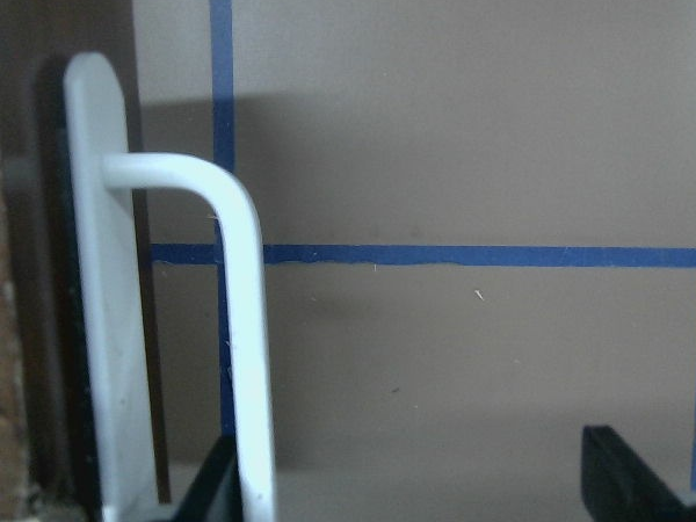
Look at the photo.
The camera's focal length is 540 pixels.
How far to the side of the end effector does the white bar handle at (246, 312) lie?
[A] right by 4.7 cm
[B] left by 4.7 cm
B
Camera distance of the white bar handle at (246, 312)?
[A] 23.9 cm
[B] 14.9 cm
B
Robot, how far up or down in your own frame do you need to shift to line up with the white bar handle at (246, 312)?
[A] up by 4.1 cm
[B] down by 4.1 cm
A
